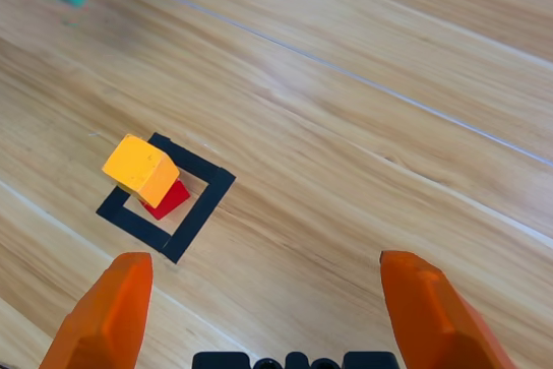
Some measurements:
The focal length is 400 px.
> Nearer to camera: the red cube seen at 167,198, or the yellow cube seen at 139,166? Format: JSON
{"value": "yellow cube"}
> What would you say the width of the yellow cube seen at 139,166 is in cm? Format: JSON
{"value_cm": 5.3}
